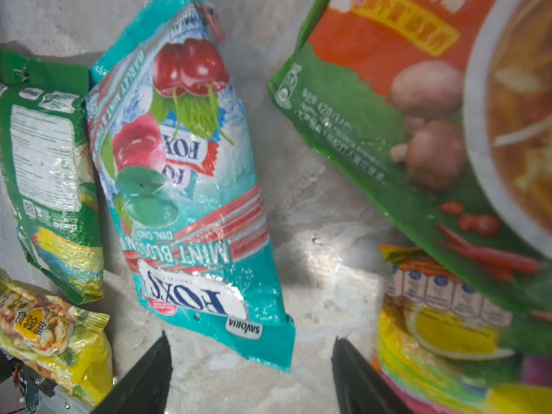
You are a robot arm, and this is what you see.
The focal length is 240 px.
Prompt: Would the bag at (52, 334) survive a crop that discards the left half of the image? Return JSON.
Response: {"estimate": "no"}

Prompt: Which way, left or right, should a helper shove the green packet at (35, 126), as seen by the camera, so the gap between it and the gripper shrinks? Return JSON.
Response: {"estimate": "right"}

